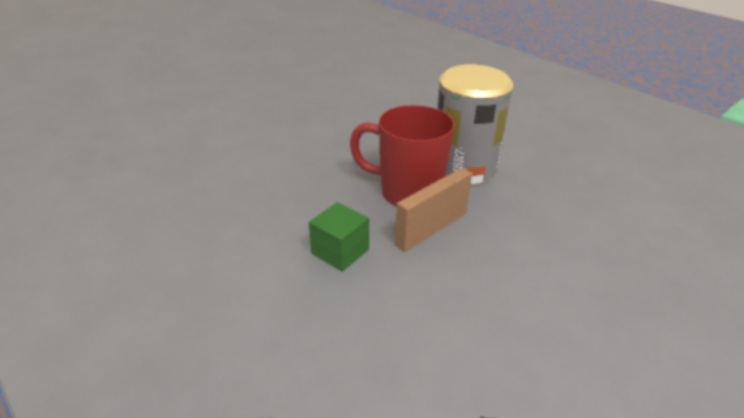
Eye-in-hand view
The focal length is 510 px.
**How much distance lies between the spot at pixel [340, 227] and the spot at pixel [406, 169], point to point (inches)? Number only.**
3.7

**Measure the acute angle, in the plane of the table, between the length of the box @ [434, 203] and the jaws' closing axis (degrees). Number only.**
42

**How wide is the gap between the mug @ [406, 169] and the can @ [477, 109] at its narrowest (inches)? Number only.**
0.2

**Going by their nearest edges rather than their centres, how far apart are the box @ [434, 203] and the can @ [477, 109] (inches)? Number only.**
1.6

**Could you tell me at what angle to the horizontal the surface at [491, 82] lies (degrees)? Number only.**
0

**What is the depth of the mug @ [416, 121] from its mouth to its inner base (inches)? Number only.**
3.2

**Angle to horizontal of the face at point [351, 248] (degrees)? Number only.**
90

